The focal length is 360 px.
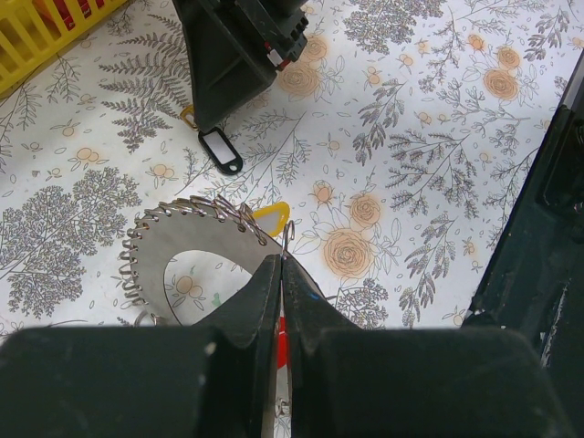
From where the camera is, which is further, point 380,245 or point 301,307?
point 380,245

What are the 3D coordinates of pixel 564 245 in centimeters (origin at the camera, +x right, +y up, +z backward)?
(25.5, -2.1, -32.3)

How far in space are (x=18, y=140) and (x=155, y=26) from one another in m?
0.155

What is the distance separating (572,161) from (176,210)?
1.267 feet

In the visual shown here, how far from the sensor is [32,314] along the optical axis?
240 millimetres

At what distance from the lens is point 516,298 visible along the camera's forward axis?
11.81 inches

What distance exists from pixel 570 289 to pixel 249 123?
0.316m

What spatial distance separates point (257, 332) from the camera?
0.072 metres

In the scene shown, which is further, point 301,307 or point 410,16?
point 410,16

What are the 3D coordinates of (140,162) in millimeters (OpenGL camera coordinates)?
(-116, 48, -285)

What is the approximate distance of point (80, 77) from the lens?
0.984 feet

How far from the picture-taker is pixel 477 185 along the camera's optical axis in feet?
1.079

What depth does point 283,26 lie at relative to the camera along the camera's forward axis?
211 mm

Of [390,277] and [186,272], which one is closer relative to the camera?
[186,272]

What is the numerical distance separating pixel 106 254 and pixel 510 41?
18.33 inches

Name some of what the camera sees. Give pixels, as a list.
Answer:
- keyring (153,248)
- yellow tag (272,217)

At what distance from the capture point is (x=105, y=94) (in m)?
0.299

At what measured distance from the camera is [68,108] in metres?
0.290
